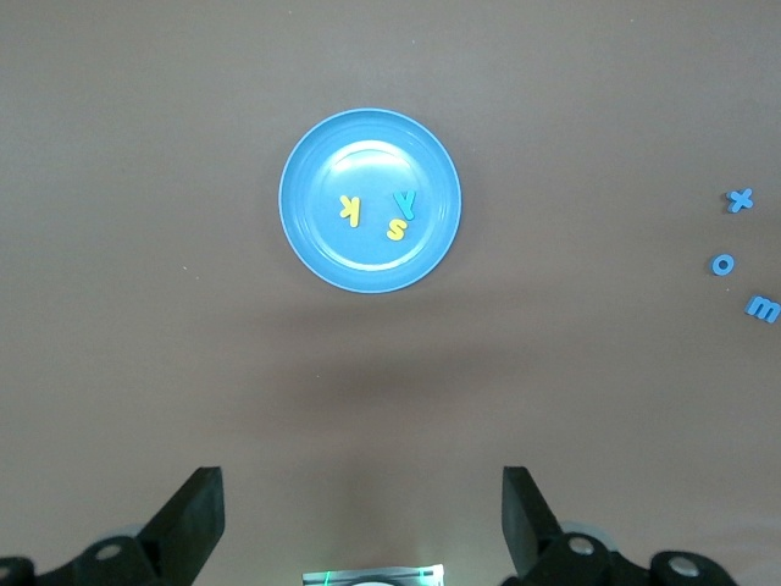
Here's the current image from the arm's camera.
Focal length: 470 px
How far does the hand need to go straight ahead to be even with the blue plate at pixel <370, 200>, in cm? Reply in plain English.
Looking down the gripper's axis, the fingertips are behind the blue plate at pixel <370, 200> by 38.0 cm.
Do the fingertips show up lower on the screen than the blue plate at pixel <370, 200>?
Yes.
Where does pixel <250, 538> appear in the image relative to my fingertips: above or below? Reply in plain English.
Pixel <250, 538> appears below the fingertips in the image.
